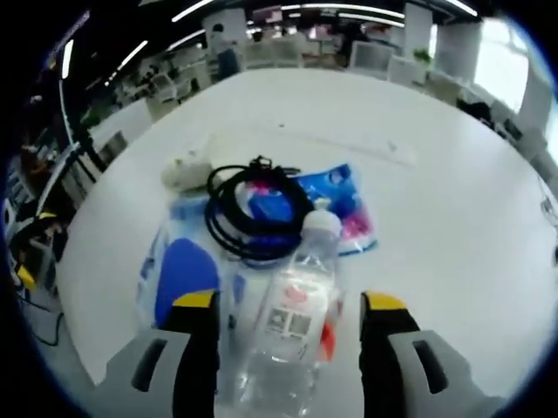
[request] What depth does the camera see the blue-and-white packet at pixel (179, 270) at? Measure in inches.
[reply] About 6.2 in.
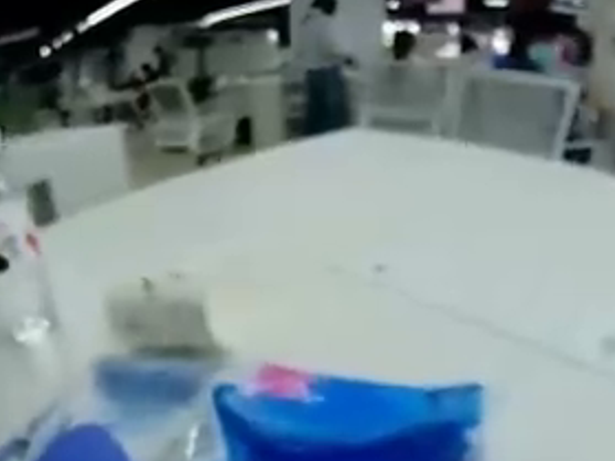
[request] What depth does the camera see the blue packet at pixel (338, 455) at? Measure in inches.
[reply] About 7.5 in.
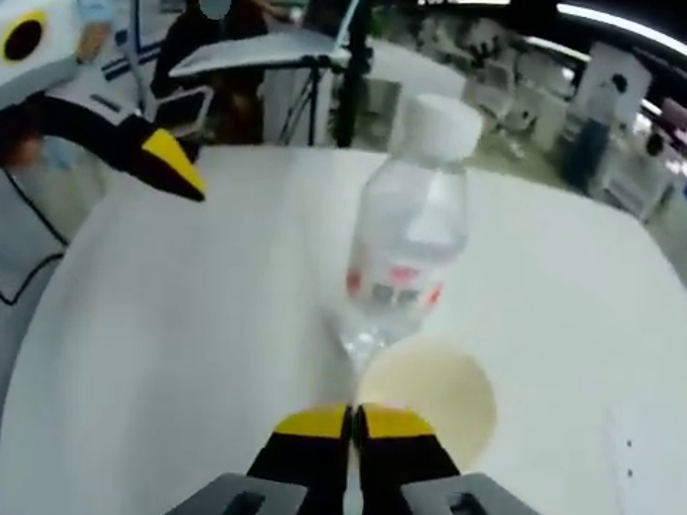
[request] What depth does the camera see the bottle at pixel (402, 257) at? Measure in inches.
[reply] About 5.2 in.
